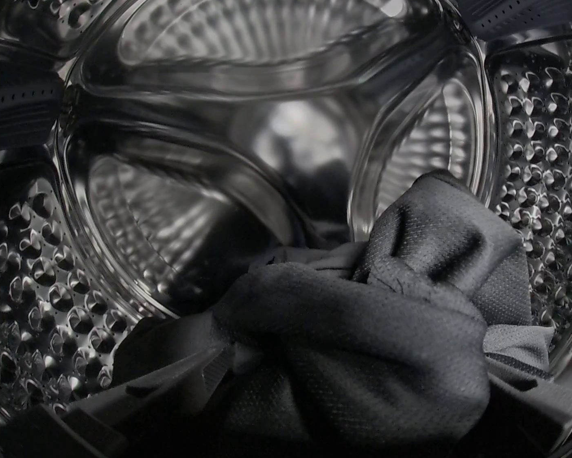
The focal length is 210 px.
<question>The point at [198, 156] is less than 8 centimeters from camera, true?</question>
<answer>No</answer>
